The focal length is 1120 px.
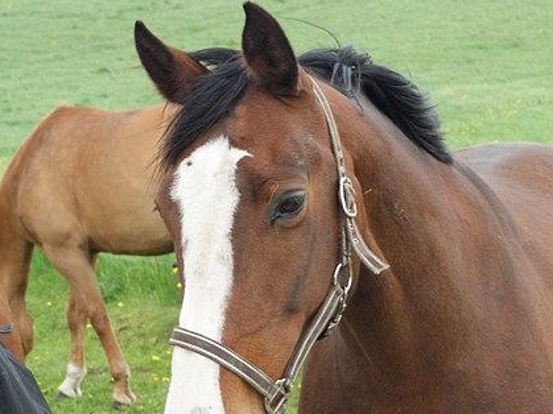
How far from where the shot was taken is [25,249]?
26.9ft

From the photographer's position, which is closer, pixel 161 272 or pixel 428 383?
pixel 428 383

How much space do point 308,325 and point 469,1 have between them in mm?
28964

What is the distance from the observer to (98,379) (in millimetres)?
8160

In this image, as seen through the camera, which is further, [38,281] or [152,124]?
[38,281]

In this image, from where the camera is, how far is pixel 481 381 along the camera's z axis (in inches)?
112

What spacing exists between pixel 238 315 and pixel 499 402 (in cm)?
92

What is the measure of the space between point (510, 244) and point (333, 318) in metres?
0.85

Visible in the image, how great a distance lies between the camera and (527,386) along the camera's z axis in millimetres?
2918

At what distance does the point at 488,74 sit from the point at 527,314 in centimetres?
1999

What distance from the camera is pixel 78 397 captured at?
25.5ft

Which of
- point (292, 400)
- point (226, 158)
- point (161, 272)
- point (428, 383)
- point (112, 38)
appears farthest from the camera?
point (112, 38)

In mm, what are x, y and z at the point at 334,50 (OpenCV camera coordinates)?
(153, -411, 2952)

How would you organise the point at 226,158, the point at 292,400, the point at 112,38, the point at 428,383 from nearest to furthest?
the point at 226,158, the point at 428,383, the point at 292,400, the point at 112,38

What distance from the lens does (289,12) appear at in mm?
28993

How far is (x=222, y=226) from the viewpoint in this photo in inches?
90.2

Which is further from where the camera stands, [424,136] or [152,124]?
[152,124]

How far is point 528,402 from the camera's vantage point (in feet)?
9.53

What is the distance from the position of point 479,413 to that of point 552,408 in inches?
10.3

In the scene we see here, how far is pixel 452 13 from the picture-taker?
29.0 metres

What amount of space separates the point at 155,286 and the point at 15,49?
20.4 m

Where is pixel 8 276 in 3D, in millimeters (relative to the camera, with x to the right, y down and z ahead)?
(-1910, 496, 8124)

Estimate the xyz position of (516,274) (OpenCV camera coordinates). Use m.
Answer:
(0.66, 0.19, 3.07)
